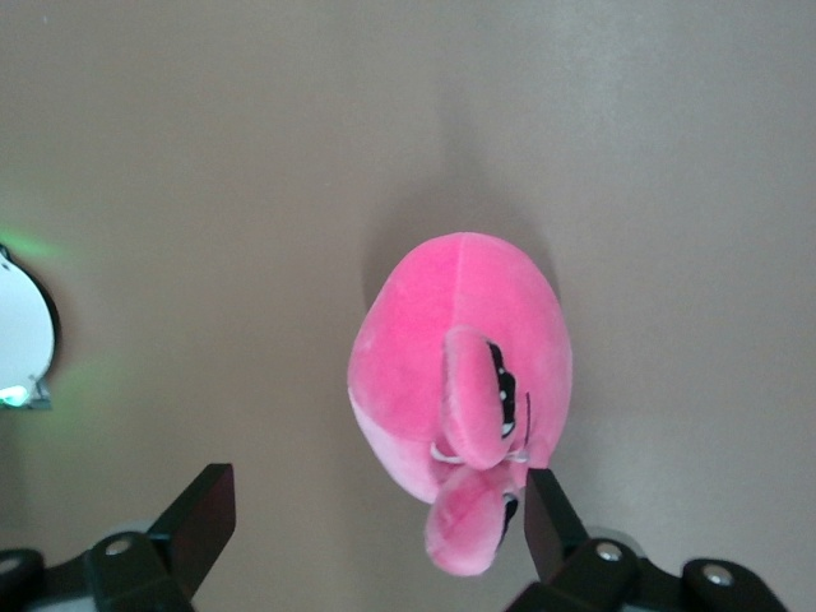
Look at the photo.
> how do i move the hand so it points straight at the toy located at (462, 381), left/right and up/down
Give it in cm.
right 3.1, then up 3.0
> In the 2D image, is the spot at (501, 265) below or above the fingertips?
above
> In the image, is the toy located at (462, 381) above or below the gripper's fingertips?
above
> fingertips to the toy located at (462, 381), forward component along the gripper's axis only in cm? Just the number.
4.2
